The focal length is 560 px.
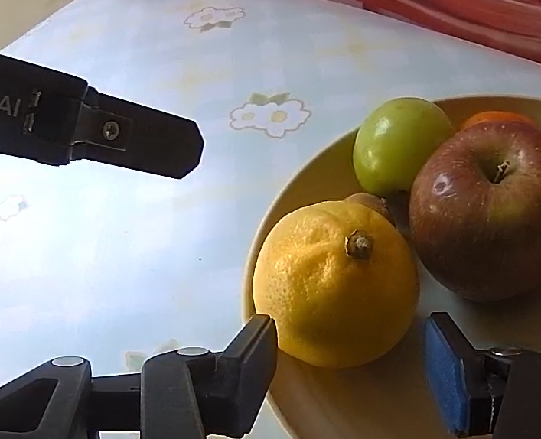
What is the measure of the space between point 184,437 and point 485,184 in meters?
0.137

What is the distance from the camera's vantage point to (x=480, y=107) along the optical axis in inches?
9.85

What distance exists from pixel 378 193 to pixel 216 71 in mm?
174

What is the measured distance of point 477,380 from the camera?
0.093m

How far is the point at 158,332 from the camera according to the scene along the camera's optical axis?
0.782 ft

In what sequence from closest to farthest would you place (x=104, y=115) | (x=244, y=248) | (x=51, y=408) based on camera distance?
(x=51, y=408), (x=104, y=115), (x=244, y=248)

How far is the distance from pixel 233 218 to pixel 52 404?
197mm

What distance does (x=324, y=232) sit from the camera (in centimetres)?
16.7

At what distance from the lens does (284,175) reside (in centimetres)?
28.4

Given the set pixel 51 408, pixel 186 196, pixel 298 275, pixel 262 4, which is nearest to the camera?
pixel 51 408

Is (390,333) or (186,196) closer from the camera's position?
(390,333)

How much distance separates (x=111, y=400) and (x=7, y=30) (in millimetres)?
1082

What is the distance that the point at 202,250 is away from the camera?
26.2 centimetres

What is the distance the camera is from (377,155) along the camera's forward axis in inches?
8.89

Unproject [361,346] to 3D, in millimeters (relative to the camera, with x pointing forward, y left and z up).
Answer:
(173, -28, -40)

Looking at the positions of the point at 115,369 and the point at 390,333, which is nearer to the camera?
the point at 390,333

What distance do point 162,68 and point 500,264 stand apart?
27.8 centimetres

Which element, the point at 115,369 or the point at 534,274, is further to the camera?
the point at 115,369

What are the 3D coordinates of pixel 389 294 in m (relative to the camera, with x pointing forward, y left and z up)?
(0.167, -0.035, -0.023)

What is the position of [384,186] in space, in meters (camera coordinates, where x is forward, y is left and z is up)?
(0.226, -0.045, 0.013)

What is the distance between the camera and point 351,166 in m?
0.247

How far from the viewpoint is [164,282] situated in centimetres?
25.5

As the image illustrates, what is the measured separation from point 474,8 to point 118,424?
0.427 metres
